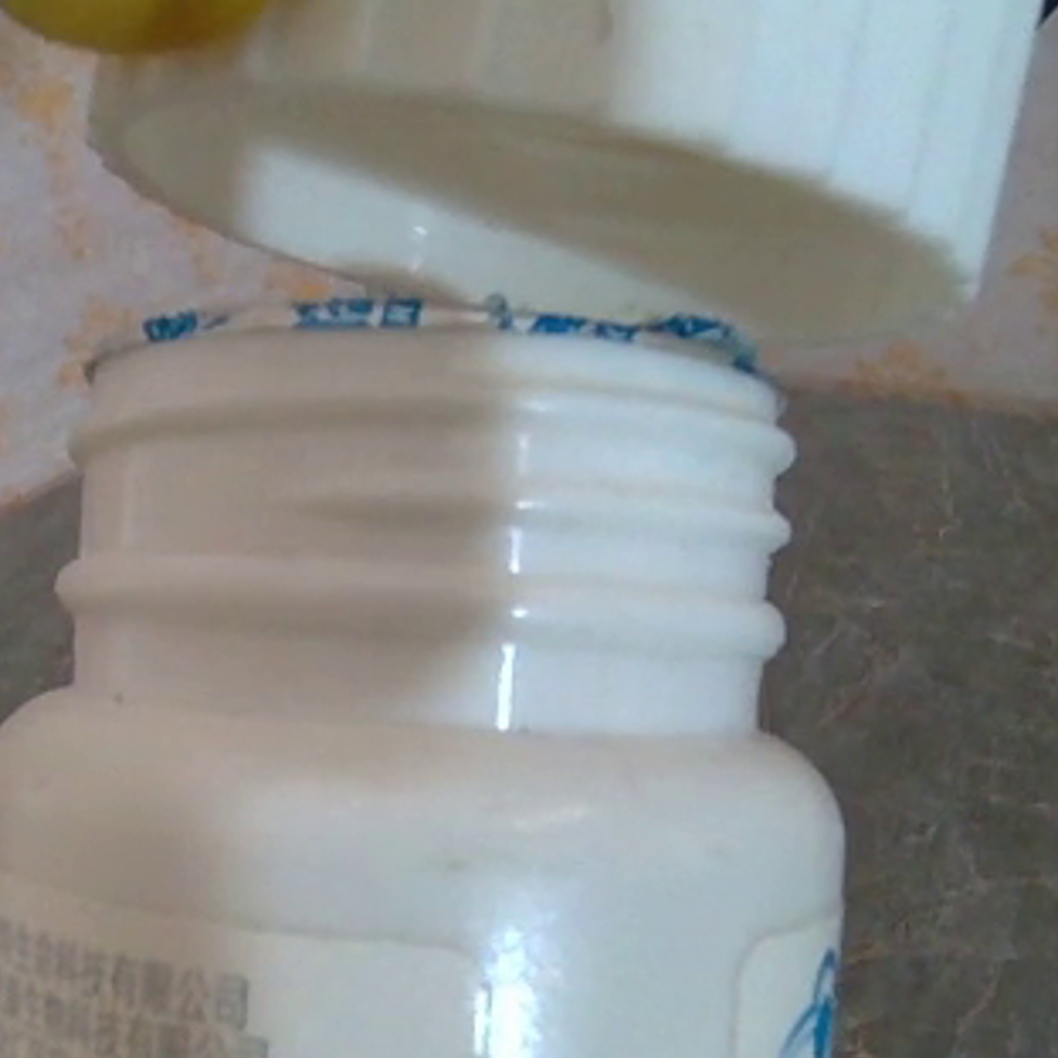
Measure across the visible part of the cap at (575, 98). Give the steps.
True size ~ 3.9 cm
Endpoints: (93, 98), (1022, 98)
Apparent size = 1022 - 93 = 929 px
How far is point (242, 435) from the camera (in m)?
0.057
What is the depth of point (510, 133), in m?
0.049
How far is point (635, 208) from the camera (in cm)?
5.5
